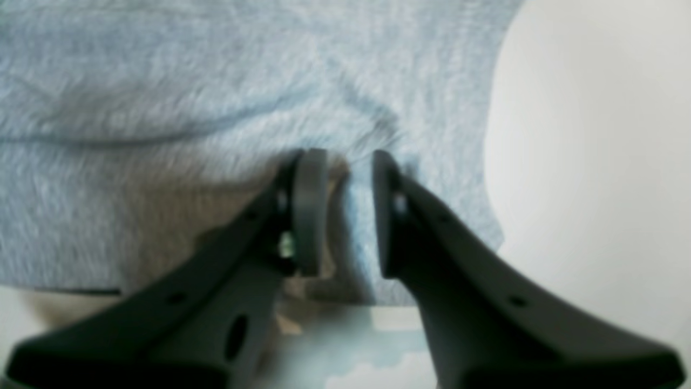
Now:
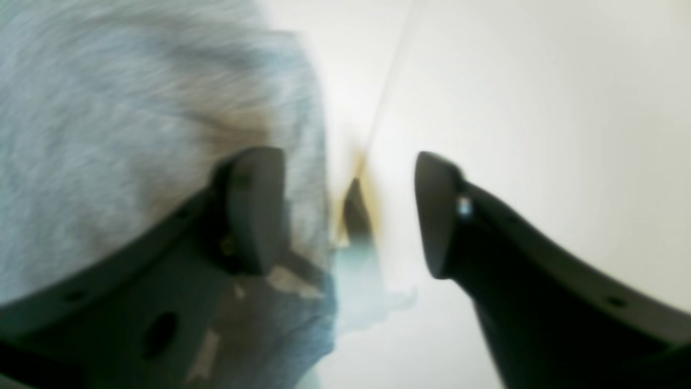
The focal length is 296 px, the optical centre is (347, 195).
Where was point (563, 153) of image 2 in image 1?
out of view
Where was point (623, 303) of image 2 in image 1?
on the gripper
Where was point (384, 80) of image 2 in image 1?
out of view
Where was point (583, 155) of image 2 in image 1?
out of view
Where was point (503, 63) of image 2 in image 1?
out of view
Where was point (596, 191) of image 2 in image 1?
out of view
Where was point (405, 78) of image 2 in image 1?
out of view
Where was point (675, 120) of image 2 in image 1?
out of view
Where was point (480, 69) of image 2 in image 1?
out of view
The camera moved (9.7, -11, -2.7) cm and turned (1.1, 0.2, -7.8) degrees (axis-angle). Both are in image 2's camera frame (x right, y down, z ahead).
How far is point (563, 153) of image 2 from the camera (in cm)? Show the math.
Same point in image 1: out of view, so can't triangulate
Depth by eye ~ 22.7 cm
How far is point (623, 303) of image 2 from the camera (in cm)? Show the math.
Same point in image 1: it moves with the camera, so can't triangulate
Depth by eye ~ 5.0 cm
